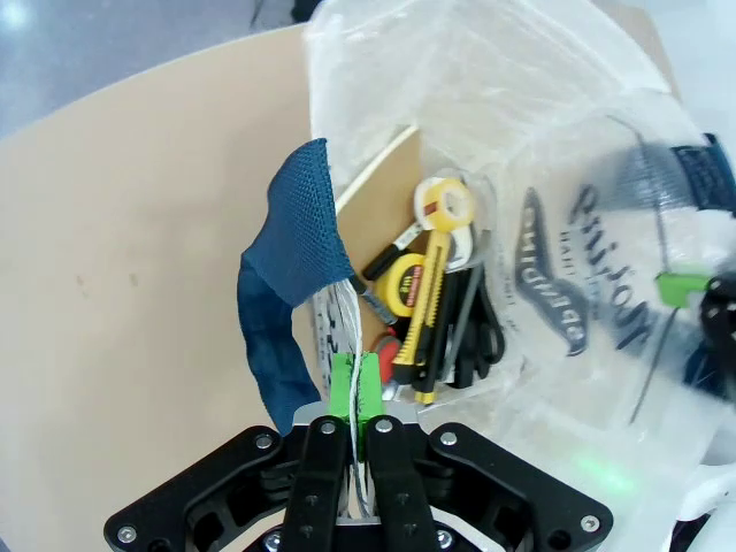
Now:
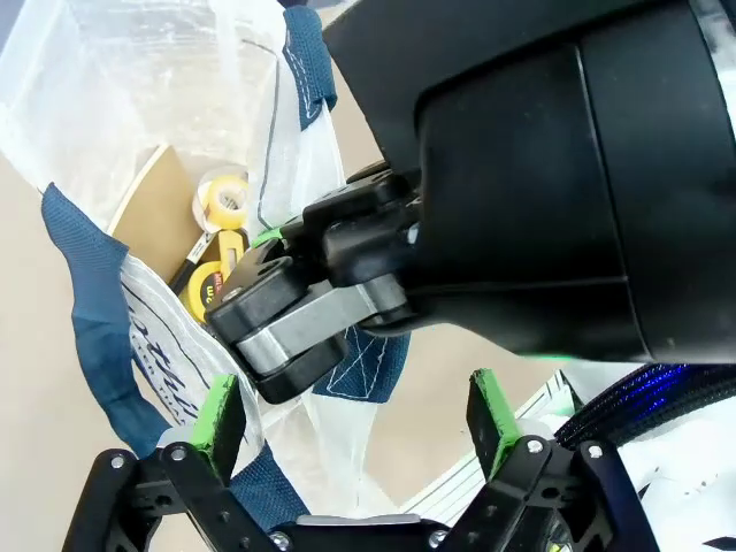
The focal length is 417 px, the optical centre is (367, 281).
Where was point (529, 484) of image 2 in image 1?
on the gripper
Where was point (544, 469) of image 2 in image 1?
on the gripper
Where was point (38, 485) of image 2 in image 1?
[150, 432]
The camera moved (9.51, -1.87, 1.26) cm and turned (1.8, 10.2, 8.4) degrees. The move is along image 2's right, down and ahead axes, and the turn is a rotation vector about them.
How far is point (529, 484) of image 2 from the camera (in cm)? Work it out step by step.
Same point in image 1: it moves with the camera, so can't triangulate
Depth by eye ~ 8.3 cm
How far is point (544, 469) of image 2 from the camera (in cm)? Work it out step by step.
Same point in image 1: it moves with the camera, so can't triangulate
Depth by eye ~ 9.0 cm
